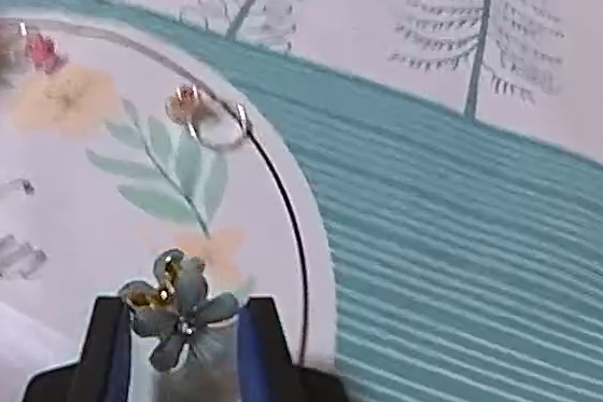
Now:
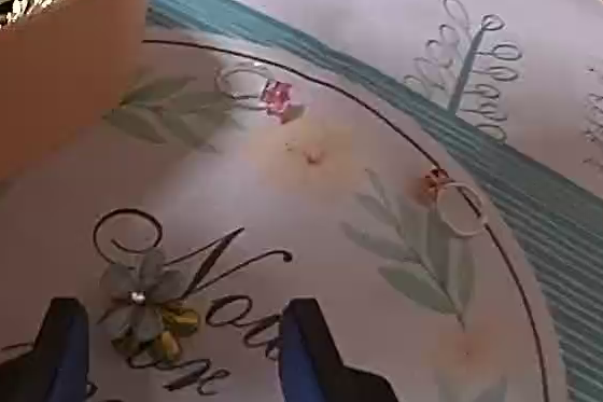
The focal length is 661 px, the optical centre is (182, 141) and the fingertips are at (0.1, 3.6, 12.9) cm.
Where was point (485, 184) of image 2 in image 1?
[257, 96]
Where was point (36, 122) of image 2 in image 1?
out of view
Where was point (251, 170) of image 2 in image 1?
[11, 118]
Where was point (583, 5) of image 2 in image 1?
out of view
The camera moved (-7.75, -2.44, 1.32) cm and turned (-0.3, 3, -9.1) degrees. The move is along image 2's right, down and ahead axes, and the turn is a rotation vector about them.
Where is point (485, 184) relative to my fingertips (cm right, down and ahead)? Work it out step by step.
In image 1: (257, 96)
Lens distortion: too large to triangulate
Estimated depth ~ 18.4 cm
Right of the camera ~ 9.1 cm
Down from the camera ~ 1.3 cm
From the fingertips = (right, down, depth) - fingertips = (9.1, 1.3, 18.4) - (0.1, 3.6, 12.9) = (9.0, -2.3, 5.5) cm
Between the fingers? no
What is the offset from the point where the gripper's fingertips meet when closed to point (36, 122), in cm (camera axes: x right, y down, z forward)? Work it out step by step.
In image 1: out of view, so can't triangulate
Estimated depth ~ 15.7 cm
Right of the camera = (x - centre x) * depth / focal length = (36 - 182) * 15.7 / 661 = -3.5 cm
Down from the camera = (y - centre y) * depth / focal length = (122 - 141) * 15.7 / 661 = -0.5 cm
From the fingertips = (right, down, depth) - fingertips = (-3.5, -0.5, 15.7) - (0.1, 3.6, 12.9) = (-3.6, -4.1, 2.8) cm
Between the fingers? no
